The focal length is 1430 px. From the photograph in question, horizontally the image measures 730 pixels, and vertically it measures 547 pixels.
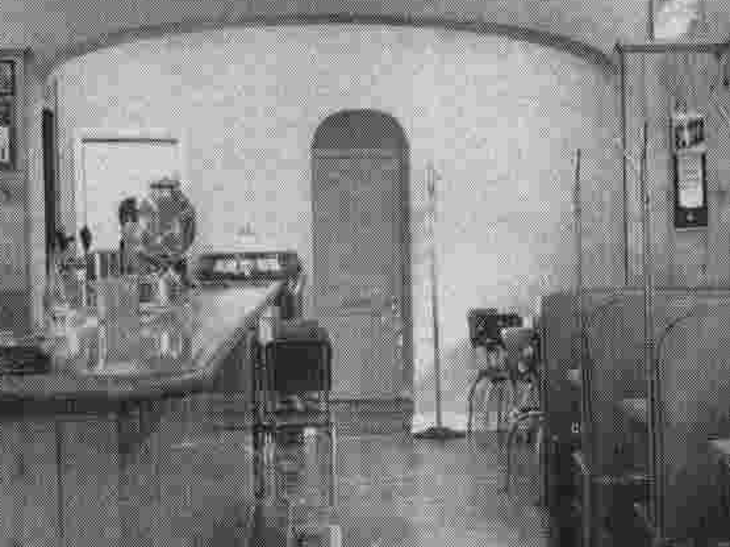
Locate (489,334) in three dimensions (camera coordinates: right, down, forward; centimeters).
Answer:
(90, 44, 1019)

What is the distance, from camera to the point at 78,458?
8.64 feet

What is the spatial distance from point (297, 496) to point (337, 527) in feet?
3.18

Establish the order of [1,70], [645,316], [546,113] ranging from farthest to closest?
[546,113]
[1,70]
[645,316]

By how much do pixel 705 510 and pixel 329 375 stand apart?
11.8 feet

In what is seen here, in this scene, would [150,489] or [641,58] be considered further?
[641,58]

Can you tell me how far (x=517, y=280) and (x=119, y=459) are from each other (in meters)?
8.64

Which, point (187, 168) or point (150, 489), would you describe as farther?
point (187, 168)

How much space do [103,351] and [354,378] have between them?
391 inches

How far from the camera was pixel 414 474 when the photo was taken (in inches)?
329

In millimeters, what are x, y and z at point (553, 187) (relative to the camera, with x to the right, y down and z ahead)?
(1464, -671, 11084)

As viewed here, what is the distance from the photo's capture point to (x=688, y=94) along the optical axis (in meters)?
9.24

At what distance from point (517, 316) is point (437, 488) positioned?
2.76m

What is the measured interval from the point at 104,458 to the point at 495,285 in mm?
8617

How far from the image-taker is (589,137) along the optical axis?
10.9 meters

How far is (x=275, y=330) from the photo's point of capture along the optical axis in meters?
7.98

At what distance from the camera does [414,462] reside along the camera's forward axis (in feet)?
29.0

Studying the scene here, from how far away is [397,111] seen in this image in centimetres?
1133

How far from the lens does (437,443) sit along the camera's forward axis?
31.9 feet

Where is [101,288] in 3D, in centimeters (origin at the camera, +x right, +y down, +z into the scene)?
(-114, 7, 626)

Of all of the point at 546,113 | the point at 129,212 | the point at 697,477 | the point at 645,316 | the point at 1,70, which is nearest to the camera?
the point at 697,477

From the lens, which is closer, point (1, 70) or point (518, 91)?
point (1, 70)

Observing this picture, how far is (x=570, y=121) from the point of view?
11075 mm
